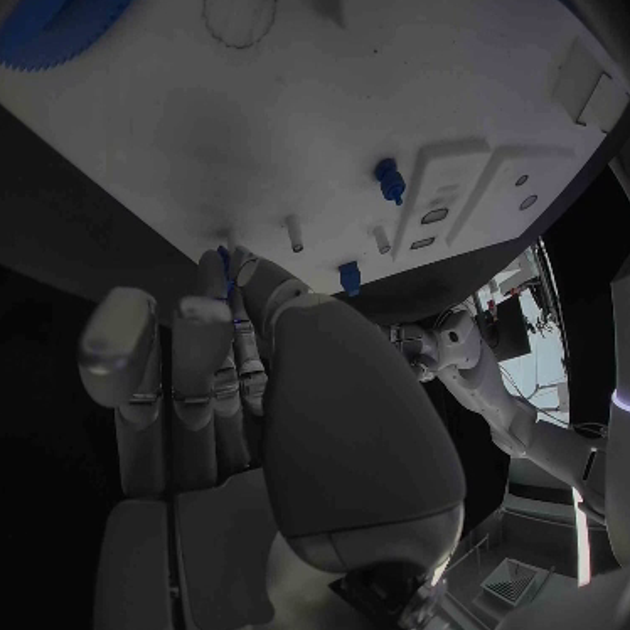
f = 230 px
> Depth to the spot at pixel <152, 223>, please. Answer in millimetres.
Roughly 102 mm
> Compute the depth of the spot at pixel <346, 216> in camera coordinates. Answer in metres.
Roughly 0.155 m
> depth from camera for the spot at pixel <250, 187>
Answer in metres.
Roughly 0.110 m
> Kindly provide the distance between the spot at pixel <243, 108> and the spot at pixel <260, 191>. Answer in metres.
Roughly 0.043 m
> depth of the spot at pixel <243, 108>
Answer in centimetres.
Roughly 7.4 cm
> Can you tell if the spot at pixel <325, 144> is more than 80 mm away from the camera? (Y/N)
Y
